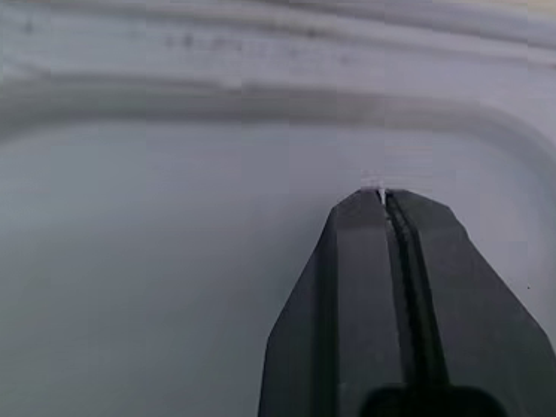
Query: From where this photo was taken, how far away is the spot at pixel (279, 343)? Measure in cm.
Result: 6.9 centimetres
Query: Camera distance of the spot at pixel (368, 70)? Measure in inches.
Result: 4.3 inches
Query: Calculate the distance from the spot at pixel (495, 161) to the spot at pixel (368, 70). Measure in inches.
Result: 1.3 inches
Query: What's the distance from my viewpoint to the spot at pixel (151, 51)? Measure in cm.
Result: 9.4 centimetres
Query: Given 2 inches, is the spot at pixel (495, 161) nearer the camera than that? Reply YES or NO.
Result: NO
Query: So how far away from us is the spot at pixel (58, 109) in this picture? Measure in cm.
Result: 8.9 centimetres
